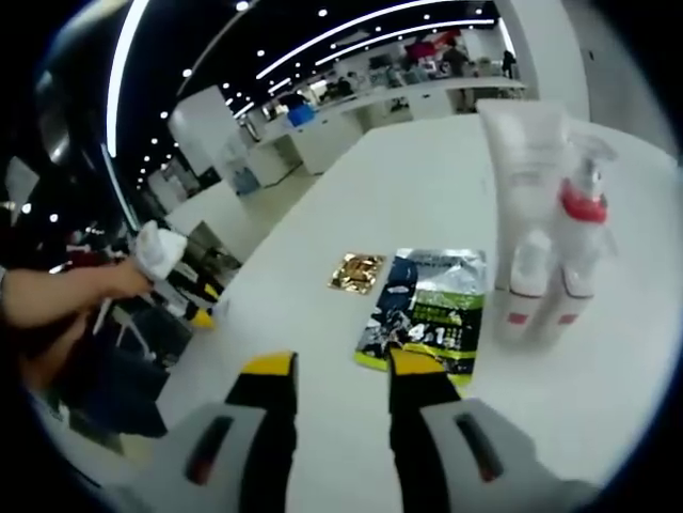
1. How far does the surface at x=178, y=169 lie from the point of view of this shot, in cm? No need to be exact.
385 cm
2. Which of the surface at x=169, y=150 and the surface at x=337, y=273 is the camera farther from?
the surface at x=169, y=150
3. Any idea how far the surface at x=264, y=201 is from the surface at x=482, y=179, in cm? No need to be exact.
314 cm
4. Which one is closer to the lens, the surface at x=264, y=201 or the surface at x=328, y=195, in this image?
the surface at x=328, y=195
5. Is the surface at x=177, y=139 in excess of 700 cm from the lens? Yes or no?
no
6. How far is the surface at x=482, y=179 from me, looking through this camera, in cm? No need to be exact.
33 cm
